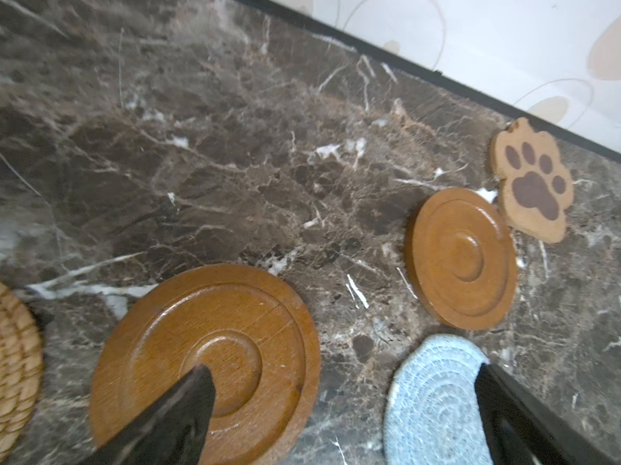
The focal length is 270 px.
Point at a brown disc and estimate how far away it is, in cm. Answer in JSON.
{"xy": [225, 317], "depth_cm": 14.9}
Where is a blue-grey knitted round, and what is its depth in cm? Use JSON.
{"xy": [434, 425], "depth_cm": 18.4}
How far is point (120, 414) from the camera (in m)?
0.12
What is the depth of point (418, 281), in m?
0.20
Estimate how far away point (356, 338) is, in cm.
18.3
